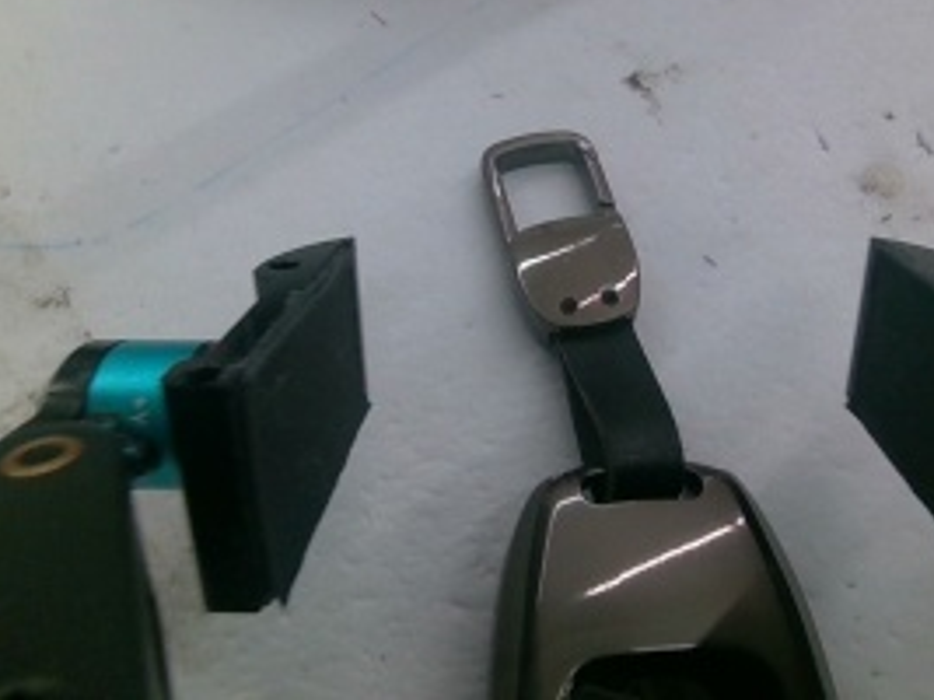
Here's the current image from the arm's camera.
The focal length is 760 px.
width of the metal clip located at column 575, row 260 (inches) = 0.8
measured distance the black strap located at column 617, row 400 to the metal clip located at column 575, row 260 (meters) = 0.027
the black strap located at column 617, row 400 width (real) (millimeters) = 13
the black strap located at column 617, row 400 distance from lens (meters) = 0.108
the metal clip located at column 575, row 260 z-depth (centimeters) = 12.6
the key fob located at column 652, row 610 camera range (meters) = 0.088
